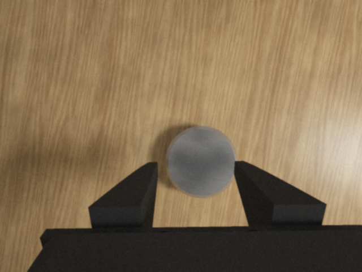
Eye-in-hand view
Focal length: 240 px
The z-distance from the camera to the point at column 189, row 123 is 314 mm.
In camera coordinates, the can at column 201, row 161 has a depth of 279 mm.
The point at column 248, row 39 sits 308 mm from the camera.
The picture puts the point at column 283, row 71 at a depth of 305 mm.
